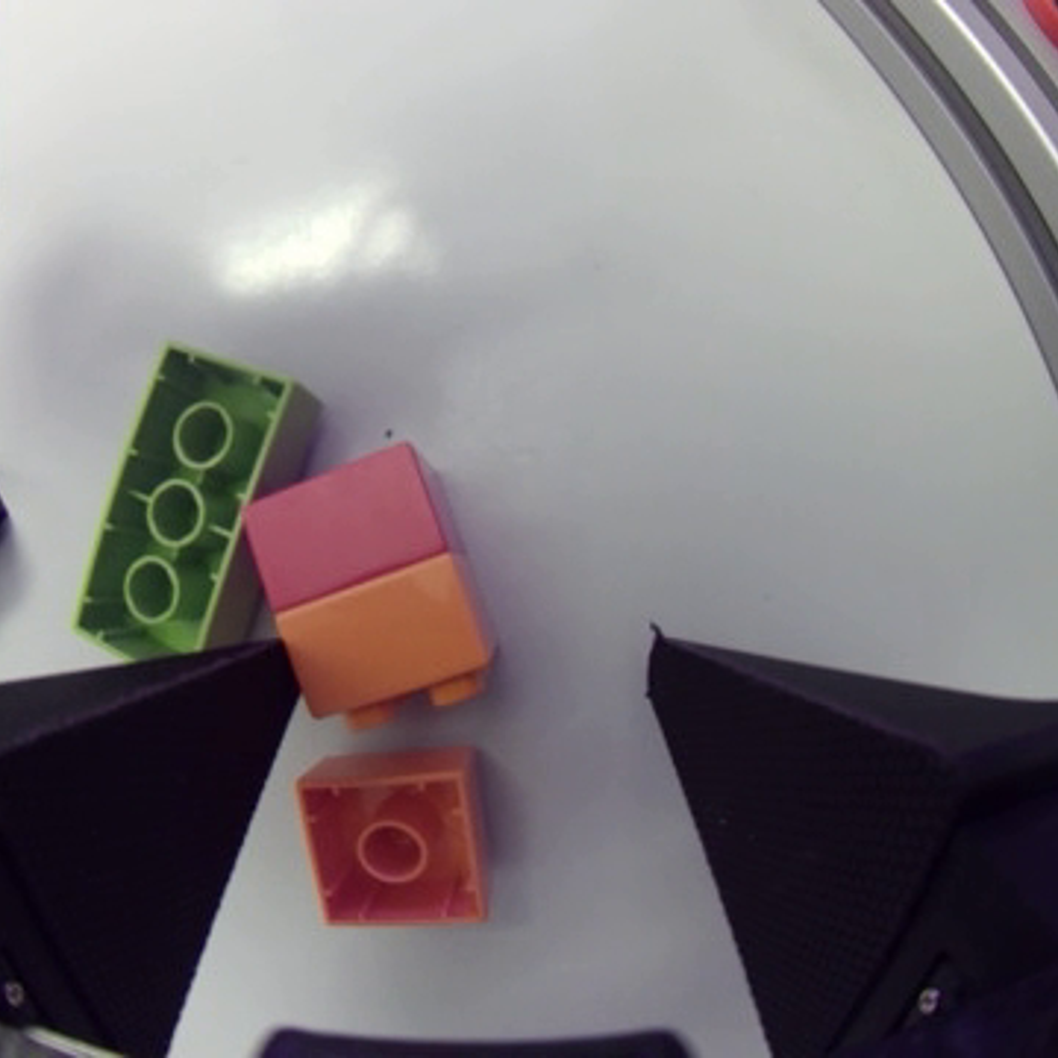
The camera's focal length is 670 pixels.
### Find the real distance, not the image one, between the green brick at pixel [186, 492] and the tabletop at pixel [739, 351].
Approx. 0.119m

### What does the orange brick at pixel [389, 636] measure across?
Approx. 0.019m

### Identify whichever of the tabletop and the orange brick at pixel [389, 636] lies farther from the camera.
The tabletop

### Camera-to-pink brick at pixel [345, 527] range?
Approx. 0.107m

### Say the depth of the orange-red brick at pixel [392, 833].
Approx. 0.112m

